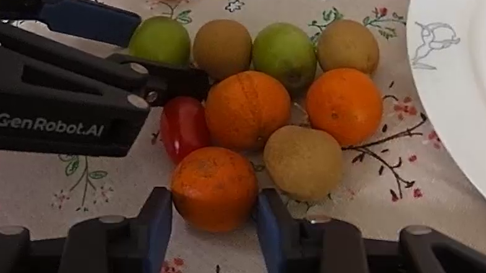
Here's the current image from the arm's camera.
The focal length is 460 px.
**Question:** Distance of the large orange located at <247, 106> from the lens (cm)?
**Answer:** 17.4 centimetres.

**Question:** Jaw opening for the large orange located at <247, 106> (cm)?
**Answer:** 3.3 centimetres.

